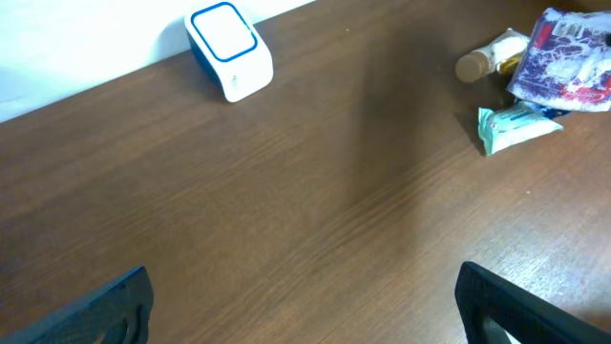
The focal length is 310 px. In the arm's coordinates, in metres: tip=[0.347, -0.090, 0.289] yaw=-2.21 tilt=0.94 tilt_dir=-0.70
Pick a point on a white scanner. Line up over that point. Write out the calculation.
White scanner: at (232, 53)
Going straight down, the gripper lands at: (281, 321)
Error right in the image ≈ -0.088 m
Error up in the image ≈ 0.343 m
Image right, in the arm's axes = (cos(yaw), sin(yaw)) = (cos(-2.21), sin(-2.21)) = (-0.597, -0.803)
Image up, in the arm's axes = (-sin(yaw), cos(yaw)) = (0.803, -0.597)
Move = error right × image right + error up × image up = -0.088 × (-0.597, -0.803) + 0.343 × (0.803, -0.597) = (0.328, -0.134) m
Goal = tip + move = (0.347, -0.090) + (0.328, -0.134) = (0.675, -0.224) m
Length of the move = √(0.328² + (-0.134)²) = 0.354 m
Already lined up (within 0.02 m)? 0.354 ≥ 0.02, so no
